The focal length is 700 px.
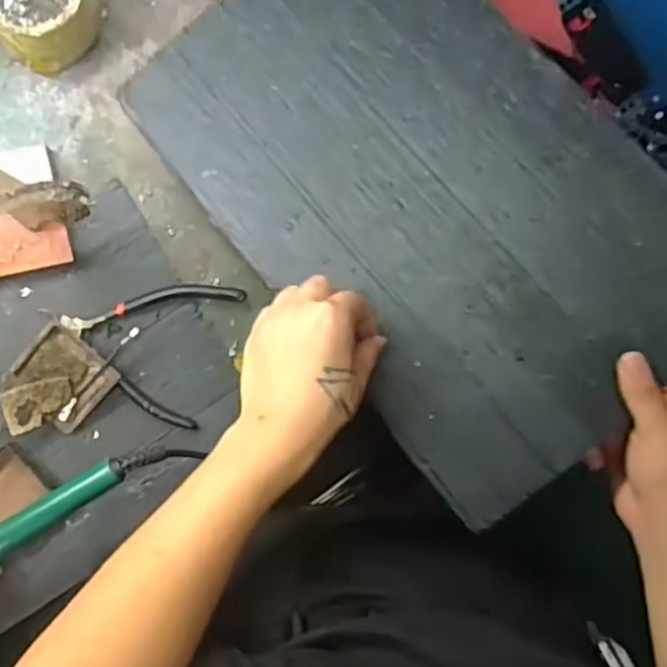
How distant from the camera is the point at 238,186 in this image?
0.561 meters

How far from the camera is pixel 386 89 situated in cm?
55.4

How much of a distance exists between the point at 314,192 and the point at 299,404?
0.650 feet

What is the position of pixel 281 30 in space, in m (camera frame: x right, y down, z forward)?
(-0.042, -0.234, 0.568)

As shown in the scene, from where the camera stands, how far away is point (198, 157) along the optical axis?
1.853ft

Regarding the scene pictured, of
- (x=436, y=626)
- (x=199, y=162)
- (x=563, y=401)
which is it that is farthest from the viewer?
(x=199, y=162)

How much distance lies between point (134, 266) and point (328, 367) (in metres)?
0.230

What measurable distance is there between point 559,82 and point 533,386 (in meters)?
0.217

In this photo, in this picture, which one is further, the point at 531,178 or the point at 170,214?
the point at 170,214

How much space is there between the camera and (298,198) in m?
0.553

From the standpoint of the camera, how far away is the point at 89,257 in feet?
1.866

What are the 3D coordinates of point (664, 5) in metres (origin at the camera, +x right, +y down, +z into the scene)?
(0.415, -0.411, 0.961)

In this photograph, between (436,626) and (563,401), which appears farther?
(563,401)

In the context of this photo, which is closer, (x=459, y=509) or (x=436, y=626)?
(x=436, y=626)

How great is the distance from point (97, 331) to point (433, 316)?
0.270 meters

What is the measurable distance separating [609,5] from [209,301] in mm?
757

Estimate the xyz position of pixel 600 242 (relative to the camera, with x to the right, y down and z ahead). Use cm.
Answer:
(18.3, -6.1, 50.7)

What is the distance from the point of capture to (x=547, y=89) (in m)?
0.528

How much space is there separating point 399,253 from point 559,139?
0.134 m

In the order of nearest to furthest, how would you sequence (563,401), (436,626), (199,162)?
(436,626) → (563,401) → (199,162)

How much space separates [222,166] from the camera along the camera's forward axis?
22.19 inches

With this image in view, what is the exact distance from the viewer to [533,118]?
527 millimetres

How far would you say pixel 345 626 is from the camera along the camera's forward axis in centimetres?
39.3
